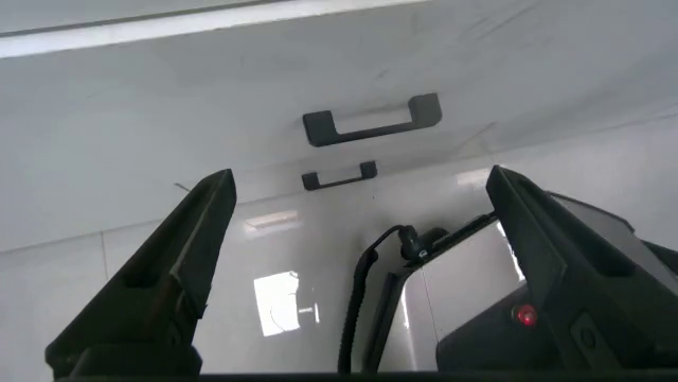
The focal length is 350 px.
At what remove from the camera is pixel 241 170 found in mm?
364

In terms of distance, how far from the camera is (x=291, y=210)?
2.317 feet

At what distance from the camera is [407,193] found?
28.64 inches

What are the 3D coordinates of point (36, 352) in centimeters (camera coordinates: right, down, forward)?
(-54.0, 27.8, 60.9)

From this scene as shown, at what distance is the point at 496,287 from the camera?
42.8cm

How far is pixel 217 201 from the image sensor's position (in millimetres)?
111

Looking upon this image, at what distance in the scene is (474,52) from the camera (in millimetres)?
223

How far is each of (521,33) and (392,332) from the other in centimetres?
35.2

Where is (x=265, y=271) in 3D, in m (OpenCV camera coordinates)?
(-0.143, 0.146, 0.685)

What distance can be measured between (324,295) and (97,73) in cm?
59.8

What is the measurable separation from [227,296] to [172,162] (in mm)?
446

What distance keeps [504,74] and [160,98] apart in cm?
25.0

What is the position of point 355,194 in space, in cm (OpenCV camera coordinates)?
(3.8, -0.6, 72.4)

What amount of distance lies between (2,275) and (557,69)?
917 mm

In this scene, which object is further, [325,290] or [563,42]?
[325,290]

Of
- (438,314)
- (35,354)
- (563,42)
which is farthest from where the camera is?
(35,354)

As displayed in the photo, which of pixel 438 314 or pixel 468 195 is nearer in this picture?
pixel 438 314

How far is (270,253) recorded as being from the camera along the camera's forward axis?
69.0cm

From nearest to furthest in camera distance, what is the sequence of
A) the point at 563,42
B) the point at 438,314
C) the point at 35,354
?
the point at 563,42
the point at 438,314
the point at 35,354

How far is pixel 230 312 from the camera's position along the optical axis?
2.193ft

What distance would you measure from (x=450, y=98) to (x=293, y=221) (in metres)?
0.463

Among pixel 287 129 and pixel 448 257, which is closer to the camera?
pixel 287 129

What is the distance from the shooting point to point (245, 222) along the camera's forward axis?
68.6cm
